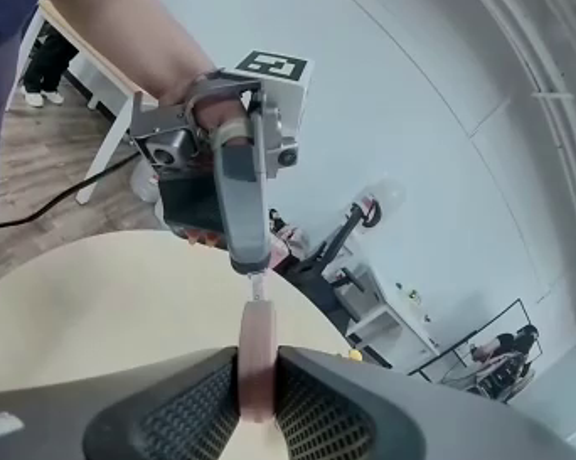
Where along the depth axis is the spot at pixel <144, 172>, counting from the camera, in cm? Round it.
Estimated at 159 cm.
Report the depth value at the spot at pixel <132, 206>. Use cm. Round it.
It's 152 cm away.
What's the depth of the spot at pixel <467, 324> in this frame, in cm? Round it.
Around 250 cm.
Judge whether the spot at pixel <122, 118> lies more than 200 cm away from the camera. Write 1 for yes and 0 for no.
0
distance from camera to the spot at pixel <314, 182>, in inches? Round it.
About 79 in.
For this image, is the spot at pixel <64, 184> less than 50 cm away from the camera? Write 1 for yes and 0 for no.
0
